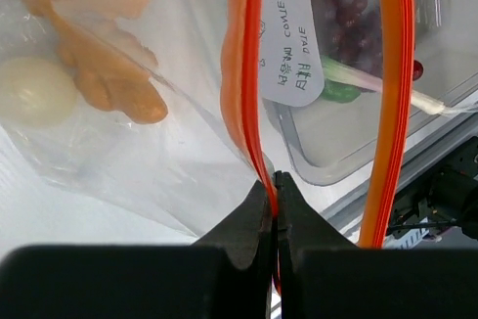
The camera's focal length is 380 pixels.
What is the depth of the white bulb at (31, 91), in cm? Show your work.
True size ≈ 4.8 cm
Edge pixels: (26, 124), (37, 58)
Size in the image = √((37 − 26)² + (124 − 58)²) = 67 px
Distance = focal length × true size / size in the image = 380 × 4.8 / 67 = 27.2 cm
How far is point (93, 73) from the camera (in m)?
0.268
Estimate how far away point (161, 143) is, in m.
0.332
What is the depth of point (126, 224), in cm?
34.2
